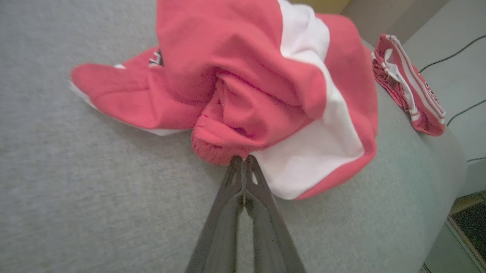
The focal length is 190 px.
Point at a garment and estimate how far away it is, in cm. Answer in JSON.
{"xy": [399, 77], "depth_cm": 29.5}
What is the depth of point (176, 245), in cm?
9.2
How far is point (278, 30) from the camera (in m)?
0.106
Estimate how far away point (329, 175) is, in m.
0.106
